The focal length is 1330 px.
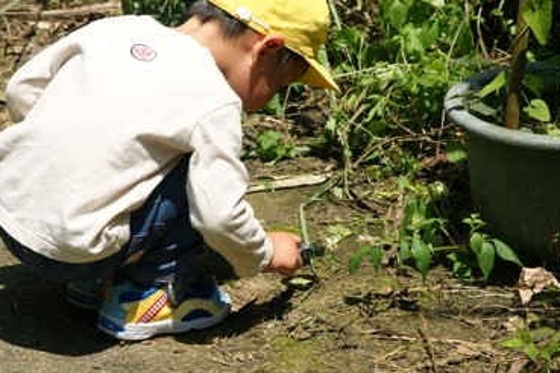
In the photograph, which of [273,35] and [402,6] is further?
[402,6]

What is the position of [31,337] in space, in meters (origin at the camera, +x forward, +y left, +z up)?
(3.41, 0.64, -0.39)

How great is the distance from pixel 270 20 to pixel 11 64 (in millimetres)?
2106

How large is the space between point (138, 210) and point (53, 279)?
0.29 metres

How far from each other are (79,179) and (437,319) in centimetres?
104

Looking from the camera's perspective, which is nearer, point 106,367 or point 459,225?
point 106,367

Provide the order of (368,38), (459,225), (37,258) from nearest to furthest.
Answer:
(37,258)
(459,225)
(368,38)

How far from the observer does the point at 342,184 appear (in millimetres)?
4260

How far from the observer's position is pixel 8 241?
330 centimetres

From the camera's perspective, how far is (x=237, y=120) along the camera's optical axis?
319cm

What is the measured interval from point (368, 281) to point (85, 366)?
85 centimetres

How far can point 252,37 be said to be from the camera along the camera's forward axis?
3293 millimetres

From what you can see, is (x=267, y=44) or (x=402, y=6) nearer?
(x=267, y=44)

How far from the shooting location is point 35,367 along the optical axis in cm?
327

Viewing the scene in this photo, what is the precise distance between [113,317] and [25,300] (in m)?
0.33

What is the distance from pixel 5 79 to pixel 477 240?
2220 mm

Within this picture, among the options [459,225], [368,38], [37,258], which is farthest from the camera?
[368,38]

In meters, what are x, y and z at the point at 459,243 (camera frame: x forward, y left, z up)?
(3.84, -0.51, -0.16)

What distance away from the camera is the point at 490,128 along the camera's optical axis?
3507 mm

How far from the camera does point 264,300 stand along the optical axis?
3.63 metres

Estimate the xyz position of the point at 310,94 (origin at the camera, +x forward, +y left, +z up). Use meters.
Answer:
(4.80, -0.11, 0.33)

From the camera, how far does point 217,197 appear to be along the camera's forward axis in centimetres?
310

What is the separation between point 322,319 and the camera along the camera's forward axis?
351cm
